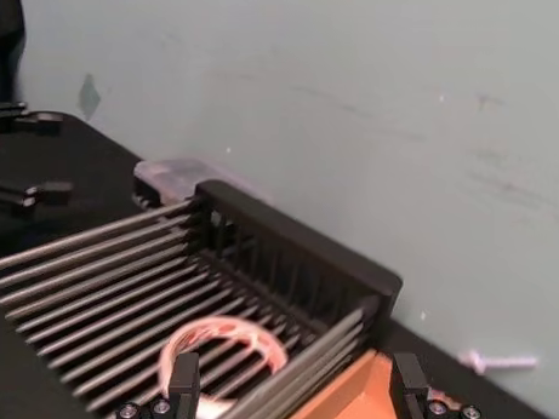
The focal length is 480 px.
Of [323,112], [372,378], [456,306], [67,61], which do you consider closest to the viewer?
[372,378]

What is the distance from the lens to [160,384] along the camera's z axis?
33.2 cm

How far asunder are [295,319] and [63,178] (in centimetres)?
39.3

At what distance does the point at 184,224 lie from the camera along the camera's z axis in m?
0.455

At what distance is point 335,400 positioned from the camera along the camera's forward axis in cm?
32.3

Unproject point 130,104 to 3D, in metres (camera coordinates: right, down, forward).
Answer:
(-0.228, -0.160, 0.733)

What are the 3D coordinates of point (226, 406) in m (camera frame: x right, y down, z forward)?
(-0.034, 0.128, 0.304)

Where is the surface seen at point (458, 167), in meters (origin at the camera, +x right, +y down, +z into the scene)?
(0.149, -0.035, 0.397)

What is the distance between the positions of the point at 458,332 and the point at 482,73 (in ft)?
0.744

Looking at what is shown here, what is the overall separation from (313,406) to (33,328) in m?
0.224

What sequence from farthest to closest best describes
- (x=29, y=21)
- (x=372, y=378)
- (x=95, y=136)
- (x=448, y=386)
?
(x=29, y=21) → (x=95, y=136) → (x=448, y=386) → (x=372, y=378)

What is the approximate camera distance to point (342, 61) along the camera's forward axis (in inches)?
17.81

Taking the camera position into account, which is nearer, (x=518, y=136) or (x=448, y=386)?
(x=518, y=136)

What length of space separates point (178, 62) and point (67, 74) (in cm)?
34.3

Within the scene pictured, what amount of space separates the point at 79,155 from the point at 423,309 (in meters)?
0.531

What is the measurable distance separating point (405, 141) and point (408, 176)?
3.2cm

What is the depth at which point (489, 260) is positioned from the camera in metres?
0.398

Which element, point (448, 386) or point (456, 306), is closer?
point (448, 386)

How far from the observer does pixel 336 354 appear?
1.067 feet

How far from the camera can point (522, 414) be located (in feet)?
1.235

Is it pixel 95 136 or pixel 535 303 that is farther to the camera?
pixel 95 136

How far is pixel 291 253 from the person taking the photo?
400 millimetres

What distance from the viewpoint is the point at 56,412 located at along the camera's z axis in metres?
0.213
